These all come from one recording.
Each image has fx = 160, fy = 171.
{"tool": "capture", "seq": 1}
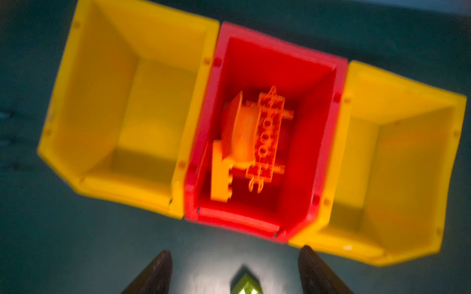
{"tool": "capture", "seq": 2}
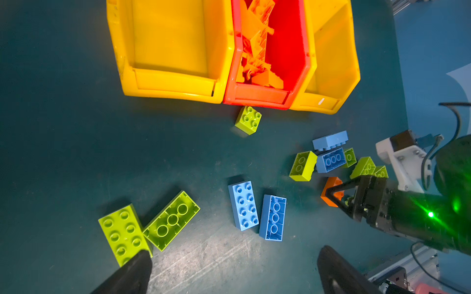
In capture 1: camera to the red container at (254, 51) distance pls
14.9 centimeters
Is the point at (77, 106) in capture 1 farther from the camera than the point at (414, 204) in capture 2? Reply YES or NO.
NO
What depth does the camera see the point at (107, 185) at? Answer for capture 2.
19.5 centimeters
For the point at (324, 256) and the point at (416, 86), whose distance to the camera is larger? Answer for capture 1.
the point at (324, 256)
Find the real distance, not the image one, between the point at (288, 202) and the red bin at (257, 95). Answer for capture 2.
18.3 centimeters
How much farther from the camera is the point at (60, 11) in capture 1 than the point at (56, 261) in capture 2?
3.7 centimeters
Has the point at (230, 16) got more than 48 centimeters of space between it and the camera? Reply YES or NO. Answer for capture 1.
NO
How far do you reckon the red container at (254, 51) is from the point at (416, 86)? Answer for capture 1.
15.1 centimeters
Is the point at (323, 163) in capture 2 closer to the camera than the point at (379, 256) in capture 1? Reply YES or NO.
NO
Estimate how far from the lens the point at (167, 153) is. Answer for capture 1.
20.9 centimeters
